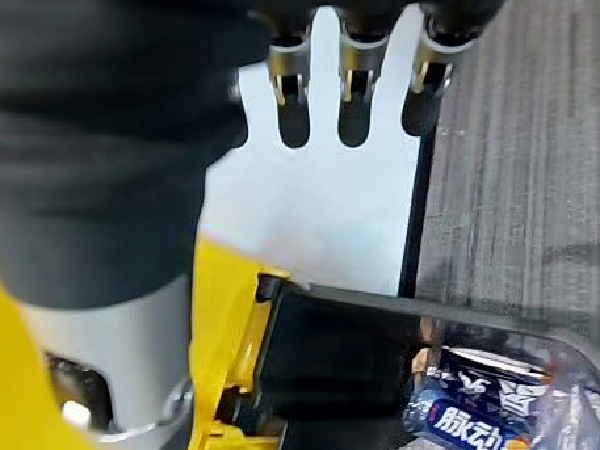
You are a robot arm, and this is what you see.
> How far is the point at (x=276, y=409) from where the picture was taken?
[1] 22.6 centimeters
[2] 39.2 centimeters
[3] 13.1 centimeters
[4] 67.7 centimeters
[2] 39.2 centimeters
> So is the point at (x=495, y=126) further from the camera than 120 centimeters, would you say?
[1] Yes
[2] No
[2] No
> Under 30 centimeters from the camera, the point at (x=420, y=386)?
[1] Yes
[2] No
[2] No
